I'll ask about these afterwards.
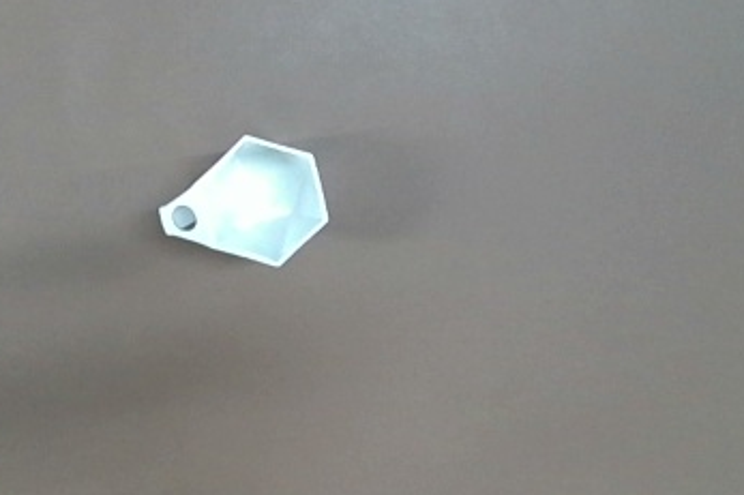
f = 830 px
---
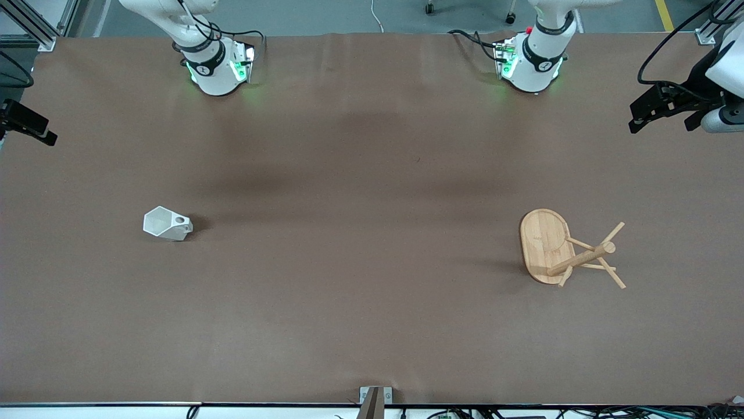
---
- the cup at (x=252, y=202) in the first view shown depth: 61 centimetres
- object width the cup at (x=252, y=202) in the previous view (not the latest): 10 centimetres
